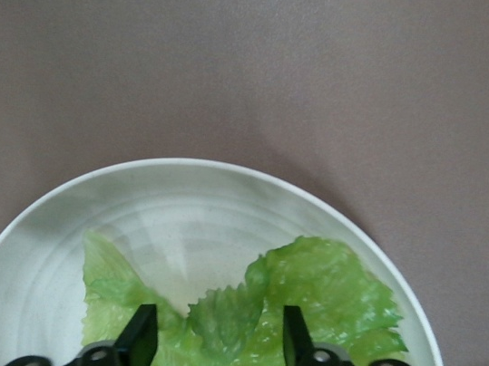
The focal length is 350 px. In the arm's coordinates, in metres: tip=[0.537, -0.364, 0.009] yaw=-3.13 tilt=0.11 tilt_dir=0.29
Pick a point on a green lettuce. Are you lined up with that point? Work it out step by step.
Green lettuce: at (247, 340)
Spot straight below the gripper: (218, 335)
Gap right in the picture ≈ 0.014 m
Gap up in the picture ≈ 0.000 m
Picture right, in the arm's axes = (cos(yaw), sin(yaw)) = (cos(-3.13), sin(-3.13)) = (-1.000, -0.012)
Picture up, in the arm's axes = (-sin(yaw), cos(yaw)) = (0.012, -1.000)
Move = gap right · picture right + gap up · picture up = 0.014 · (-1.000, -0.012) + 0.000 · (0.012, -1.000) = (-0.014, 0.000) m
New position = tip + move = (0.537, -0.364) + (-0.014, 0.000) = (0.523, -0.364) m
Length of the move = √((-0.014)² + 0.000²) = 0.014 m
Lined up (within 0.02 m)? 0.014 < 0.02, so yes
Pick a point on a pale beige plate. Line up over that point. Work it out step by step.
Pale beige plate: at (47, 254)
Spot straight below the gripper: (218, 335)
Gap right in the picture ≈ -0.080 m
Gap up in the picture ≈ 0.039 m
Picture right, in the arm's axes = (cos(yaw), sin(yaw)) = (cos(-3.13), sin(-3.13)) = (-1.000, -0.012)
Picture up, in the arm's axes = (-sin(yaw), cos(yaw)) = (0.012, -1.000)
Move = gap right · picture right + gap up · picture up = -0.080 · (-1.000, -0.012) + 0.039 · (0.012, -1.000) = (0.080, -0.038) m
New position = tip + move = (0.537, -0.364) + (0.080, -0.038) = (0.617, -0.402) m
Length of the move = √(0.080² + (-0.038)²) = 0.089 m
Lined up to begin with (within 0.02 m)? 0.089 ≥ 0.02, so no
